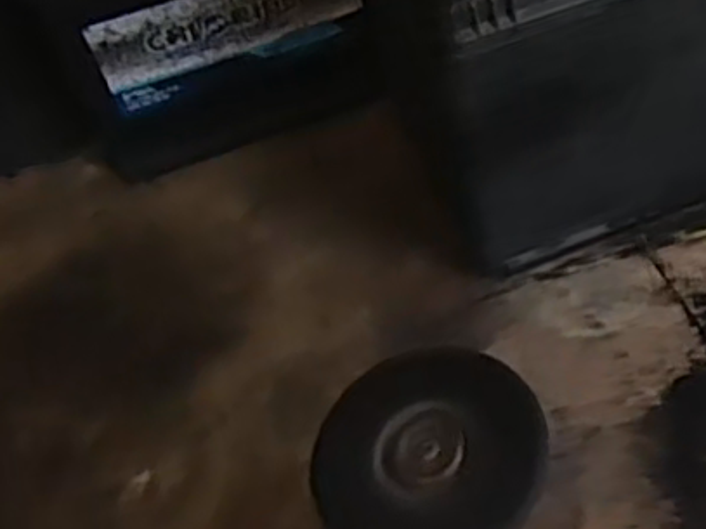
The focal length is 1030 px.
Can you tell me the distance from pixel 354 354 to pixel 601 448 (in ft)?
0.479

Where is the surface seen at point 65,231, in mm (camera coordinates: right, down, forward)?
(-182, -23, 695)

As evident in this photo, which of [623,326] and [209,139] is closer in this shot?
[623,326]

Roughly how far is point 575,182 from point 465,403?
177 millimetres

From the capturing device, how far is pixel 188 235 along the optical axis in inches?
26.37

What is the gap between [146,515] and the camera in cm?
55.2

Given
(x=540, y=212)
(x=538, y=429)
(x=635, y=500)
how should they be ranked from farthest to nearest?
(x=540, y=212) > (x=635, y=500) > (x=538, y=429)

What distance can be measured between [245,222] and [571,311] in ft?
0.707

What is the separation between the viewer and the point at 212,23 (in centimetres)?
64.2

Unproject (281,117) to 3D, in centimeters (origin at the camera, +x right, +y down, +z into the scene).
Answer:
(-4.7, -10.0, 70.3)

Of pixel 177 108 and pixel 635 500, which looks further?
pixel 177 108

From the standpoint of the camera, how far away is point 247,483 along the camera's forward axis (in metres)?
0.546

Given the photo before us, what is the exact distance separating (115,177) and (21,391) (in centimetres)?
16.0

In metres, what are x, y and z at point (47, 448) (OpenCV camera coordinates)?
(-0.163, 0.098, 0.602)

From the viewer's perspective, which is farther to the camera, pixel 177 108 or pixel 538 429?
pixel 177 108

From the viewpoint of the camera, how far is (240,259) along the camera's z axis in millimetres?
649

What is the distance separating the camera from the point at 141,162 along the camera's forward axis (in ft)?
2.316

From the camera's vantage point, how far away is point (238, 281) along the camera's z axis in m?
0.638

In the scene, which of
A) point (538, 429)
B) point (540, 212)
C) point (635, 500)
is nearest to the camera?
point (538, 429)

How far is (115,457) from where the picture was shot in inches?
22.90

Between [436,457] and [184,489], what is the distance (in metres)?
0.174

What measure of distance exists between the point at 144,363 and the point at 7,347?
0.087m

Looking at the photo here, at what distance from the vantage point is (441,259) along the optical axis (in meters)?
0.608
